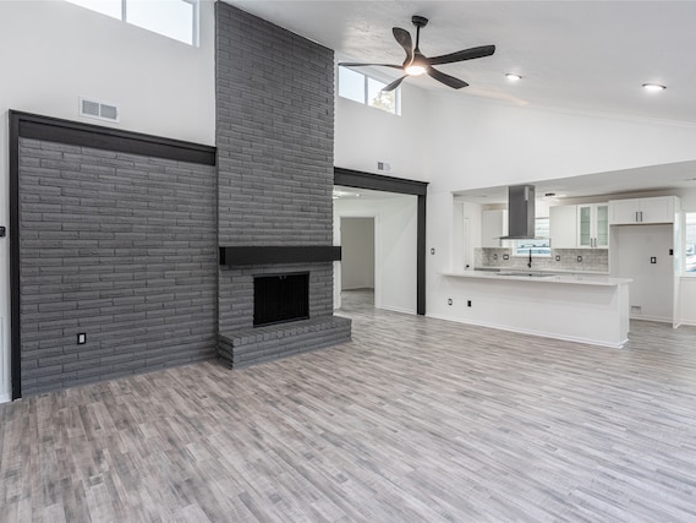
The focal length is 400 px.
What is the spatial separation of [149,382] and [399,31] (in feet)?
12.9

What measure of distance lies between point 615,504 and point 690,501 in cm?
42

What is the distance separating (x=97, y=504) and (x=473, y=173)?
6.48m

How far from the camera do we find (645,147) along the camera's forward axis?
4.87 m

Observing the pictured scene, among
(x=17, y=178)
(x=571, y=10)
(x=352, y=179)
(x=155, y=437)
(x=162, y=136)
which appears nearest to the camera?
(x=571, y=10)

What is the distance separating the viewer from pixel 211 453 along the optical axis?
2620mm

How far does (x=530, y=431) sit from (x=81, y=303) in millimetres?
4127

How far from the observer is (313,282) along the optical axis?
18.4 feet

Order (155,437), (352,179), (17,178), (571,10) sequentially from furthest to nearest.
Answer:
(352,179) > (17,178) > (155,437) > (571,10)

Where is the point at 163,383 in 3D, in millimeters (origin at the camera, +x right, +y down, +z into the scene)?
(-1833, 1214, 3931)

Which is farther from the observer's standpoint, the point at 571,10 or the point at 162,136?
the point at 162,136

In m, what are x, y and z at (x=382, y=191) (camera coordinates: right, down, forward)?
(0.59, -1.21, 6.88)

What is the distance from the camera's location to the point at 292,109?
5.30 metres

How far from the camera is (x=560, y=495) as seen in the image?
220 cm

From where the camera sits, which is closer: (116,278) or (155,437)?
(155,437)

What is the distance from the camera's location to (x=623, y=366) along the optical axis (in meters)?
4.52

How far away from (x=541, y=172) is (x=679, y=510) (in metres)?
4.78

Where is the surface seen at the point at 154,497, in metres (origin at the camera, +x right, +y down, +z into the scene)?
(-1.06, 1.29, 2.17)

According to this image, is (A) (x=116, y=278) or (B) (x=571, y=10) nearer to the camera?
(B) (x=571, y=10)

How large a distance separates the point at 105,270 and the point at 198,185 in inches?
52.5

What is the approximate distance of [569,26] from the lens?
2.51m

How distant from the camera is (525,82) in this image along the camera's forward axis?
4.14 meters

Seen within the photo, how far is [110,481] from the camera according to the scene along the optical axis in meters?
2.31
